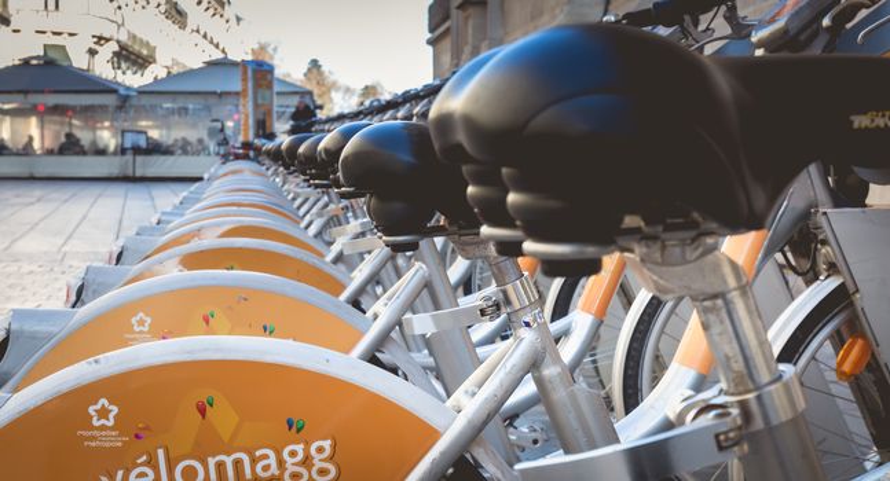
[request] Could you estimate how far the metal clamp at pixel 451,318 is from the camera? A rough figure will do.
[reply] 6 ft.
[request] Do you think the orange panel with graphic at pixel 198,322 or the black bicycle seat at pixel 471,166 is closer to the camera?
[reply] The black bicycle seat.
